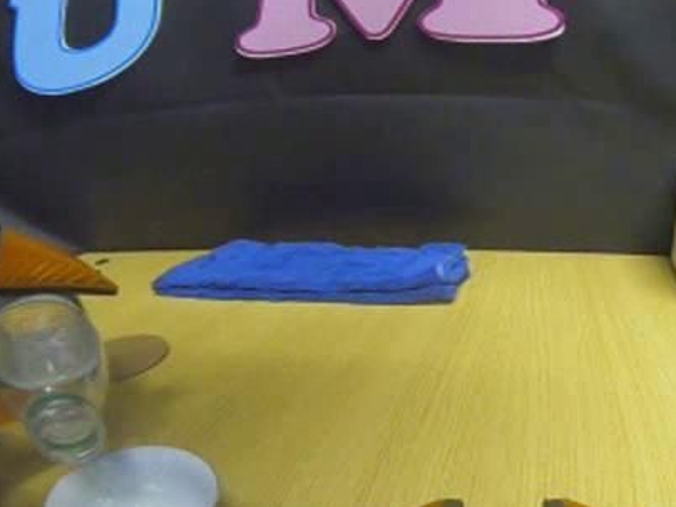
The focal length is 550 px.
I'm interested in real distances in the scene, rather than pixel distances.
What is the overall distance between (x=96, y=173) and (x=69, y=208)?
0.10m

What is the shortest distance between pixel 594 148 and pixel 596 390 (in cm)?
40.8

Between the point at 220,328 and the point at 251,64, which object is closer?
the point at 220,328

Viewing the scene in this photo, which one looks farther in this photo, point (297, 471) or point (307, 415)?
point (307, 415)

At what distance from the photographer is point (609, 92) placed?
1.897ft

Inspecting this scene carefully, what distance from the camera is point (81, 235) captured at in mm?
877

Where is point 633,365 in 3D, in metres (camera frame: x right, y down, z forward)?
(0.232, 0.100, 0.368)

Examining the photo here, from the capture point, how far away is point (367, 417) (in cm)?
34.9

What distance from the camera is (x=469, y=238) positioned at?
71.5 cm

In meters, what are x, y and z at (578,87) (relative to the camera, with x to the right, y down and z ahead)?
(0.281, -0.243, 0.590)

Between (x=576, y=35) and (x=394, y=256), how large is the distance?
1.278 feet

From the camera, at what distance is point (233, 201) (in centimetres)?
78.3

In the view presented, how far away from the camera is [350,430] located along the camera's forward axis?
33.6cm

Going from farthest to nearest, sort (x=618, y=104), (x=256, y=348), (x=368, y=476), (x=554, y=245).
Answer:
(x=554, y=245) → (x=618, y=104) → (x=256, y=348) → (x=368, y=476)

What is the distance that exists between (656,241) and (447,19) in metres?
0.44

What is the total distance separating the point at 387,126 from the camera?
678mm

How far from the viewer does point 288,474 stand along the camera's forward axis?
29.4 centimetres

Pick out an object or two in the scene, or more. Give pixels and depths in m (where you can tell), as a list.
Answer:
- bottle [49, 377]
- wooden table [598, 419]: 0.304 m
- brown coaster [139, 355]: 0.492 m
- folded blue towel [313, 271]: 0.647 m
